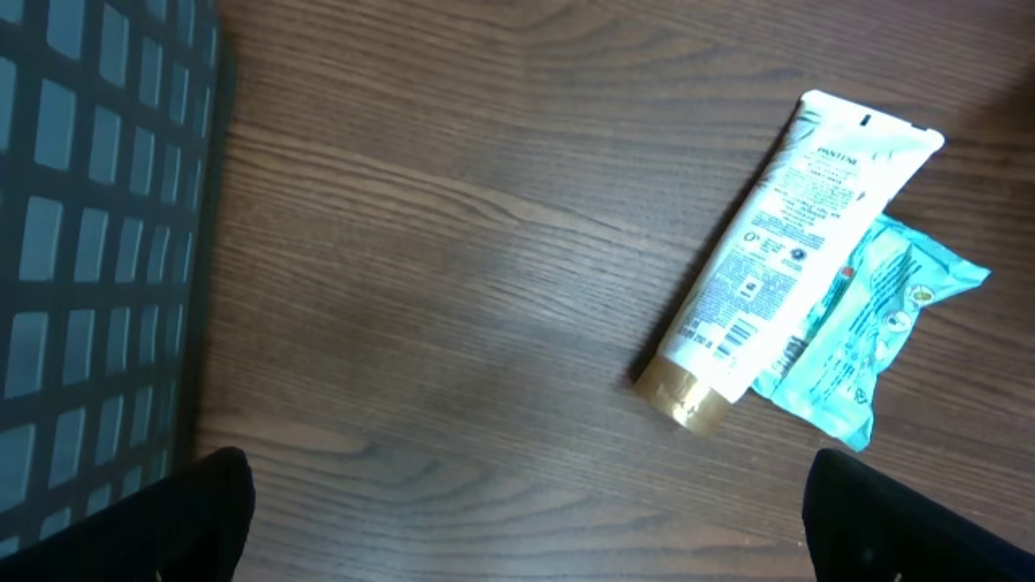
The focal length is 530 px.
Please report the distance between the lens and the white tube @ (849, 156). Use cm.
28.8 cm
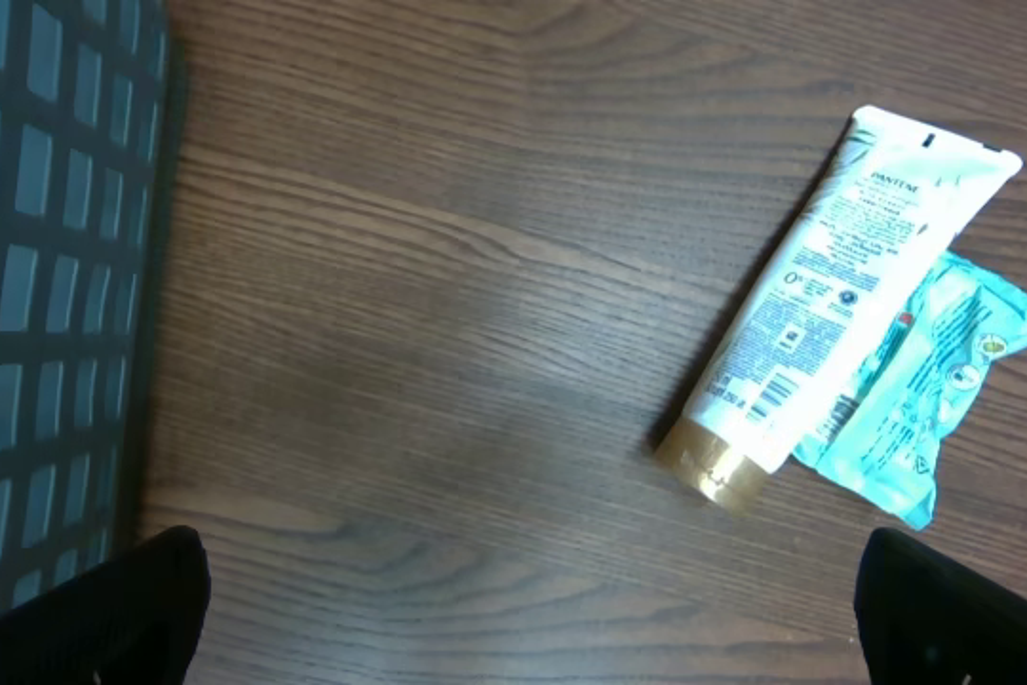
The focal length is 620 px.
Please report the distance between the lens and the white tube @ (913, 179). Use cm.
28.9 cm
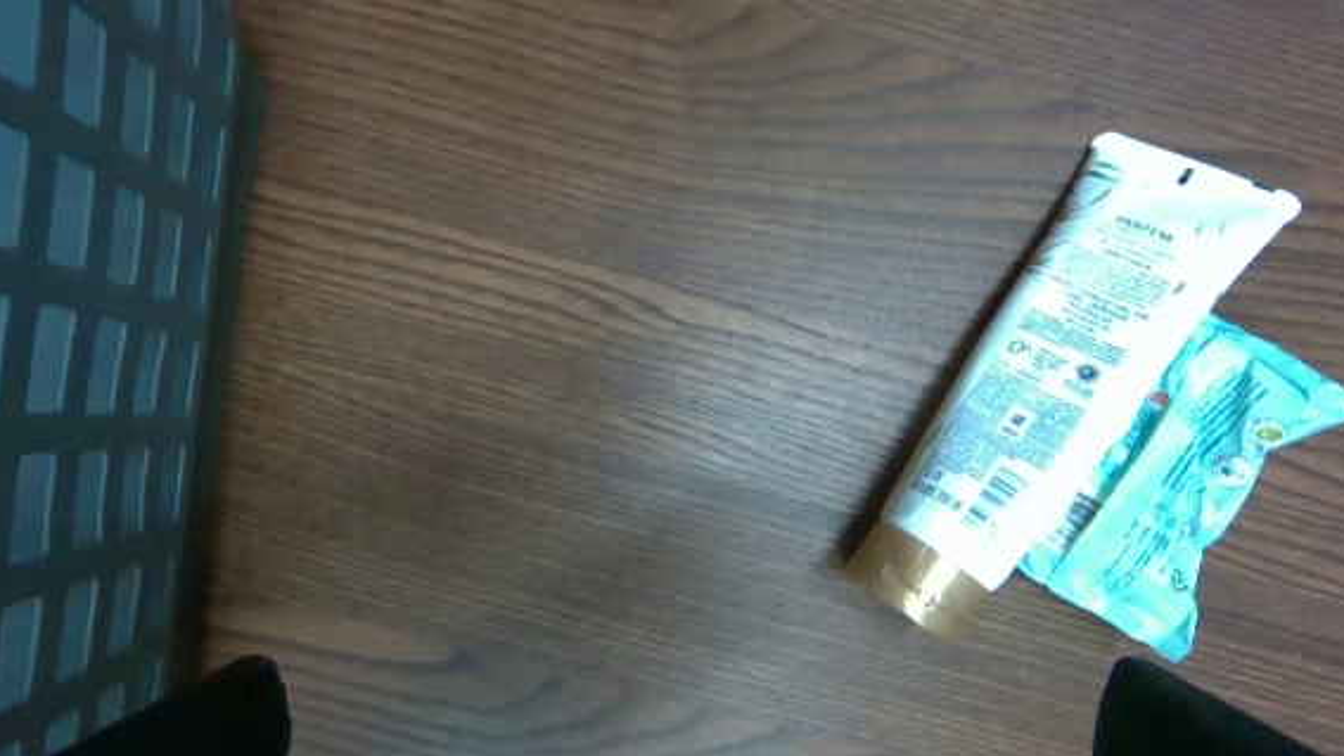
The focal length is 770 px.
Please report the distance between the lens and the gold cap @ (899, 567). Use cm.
27.7 cm
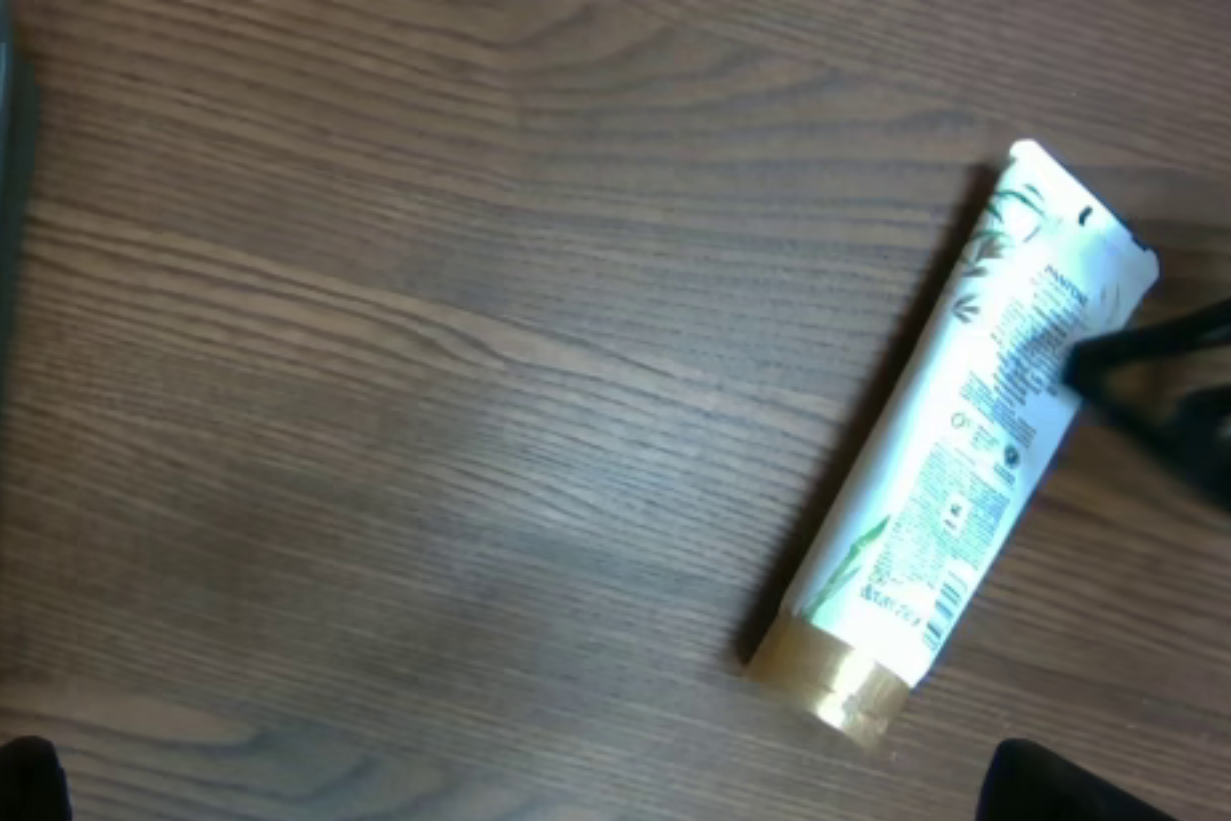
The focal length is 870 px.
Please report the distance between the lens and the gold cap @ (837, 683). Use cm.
27.5 cm
